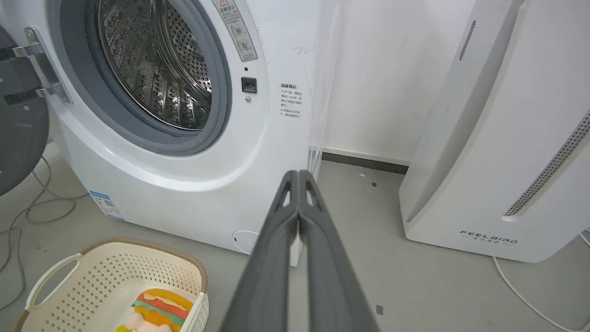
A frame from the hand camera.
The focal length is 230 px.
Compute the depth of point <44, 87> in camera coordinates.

0.413 m.

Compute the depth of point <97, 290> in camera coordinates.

0.500 m.

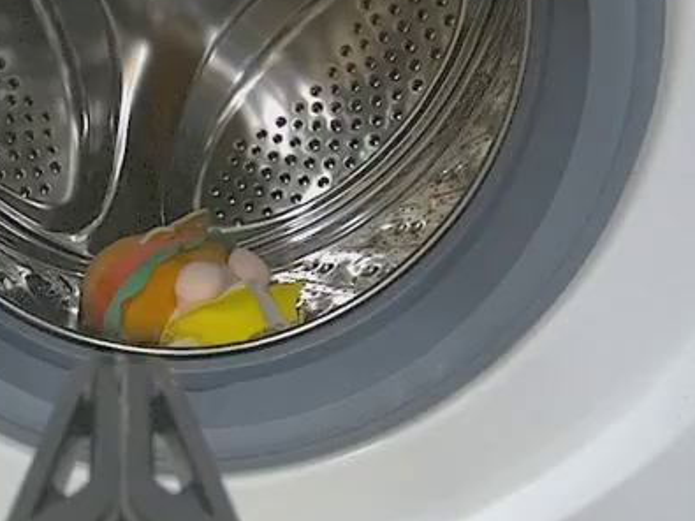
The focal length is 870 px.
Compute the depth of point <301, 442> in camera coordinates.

0.404 m.

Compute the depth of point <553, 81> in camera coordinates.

0.384 m.

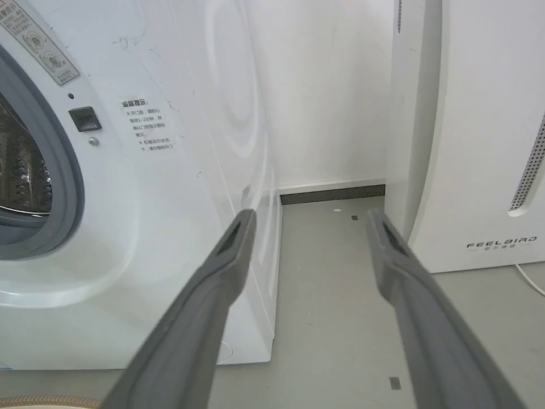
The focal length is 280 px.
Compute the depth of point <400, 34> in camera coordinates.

0.446 m.

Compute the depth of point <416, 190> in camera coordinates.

0.506 m.

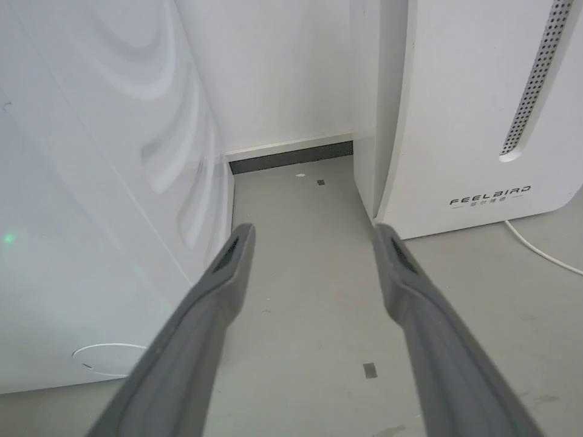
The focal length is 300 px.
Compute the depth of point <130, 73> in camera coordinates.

0.332 m.

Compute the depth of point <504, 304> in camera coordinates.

0.459 m.

